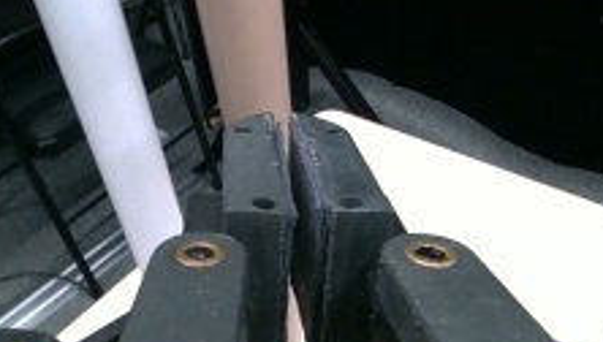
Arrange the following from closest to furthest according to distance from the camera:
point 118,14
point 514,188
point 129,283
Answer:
point 118,14 → point 129,283 → point 514,188

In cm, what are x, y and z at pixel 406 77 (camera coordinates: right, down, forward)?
(28.0, -25.8, 165.2)

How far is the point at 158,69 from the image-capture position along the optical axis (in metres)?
1.254

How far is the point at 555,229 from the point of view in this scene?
564 millimetres

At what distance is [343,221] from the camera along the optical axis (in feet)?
0.276

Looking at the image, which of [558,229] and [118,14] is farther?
[558,229]

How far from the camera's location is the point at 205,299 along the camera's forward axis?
0.216 ft

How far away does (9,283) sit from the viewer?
1322 millimetres

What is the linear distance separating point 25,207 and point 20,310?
1.159ft

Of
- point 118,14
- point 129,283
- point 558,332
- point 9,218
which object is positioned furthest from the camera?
point 9,218

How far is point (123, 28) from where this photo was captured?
142 mm

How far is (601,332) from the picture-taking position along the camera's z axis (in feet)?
1.577

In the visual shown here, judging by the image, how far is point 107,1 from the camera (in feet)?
0.440

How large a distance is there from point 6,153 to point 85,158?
21.8 cm

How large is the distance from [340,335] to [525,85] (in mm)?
1437

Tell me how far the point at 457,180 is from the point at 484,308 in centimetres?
56.8

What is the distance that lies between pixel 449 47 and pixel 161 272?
1.511 m

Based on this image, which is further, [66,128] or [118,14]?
[66,128]

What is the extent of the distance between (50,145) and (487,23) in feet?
3.260

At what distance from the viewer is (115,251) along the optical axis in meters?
1.388

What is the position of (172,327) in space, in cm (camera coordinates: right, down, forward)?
(-1.4, 1.7, 6.1)

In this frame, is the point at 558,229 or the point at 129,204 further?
the point at 558,229

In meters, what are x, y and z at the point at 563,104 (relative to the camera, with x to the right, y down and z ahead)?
(0.580, -0.150, 1.381)
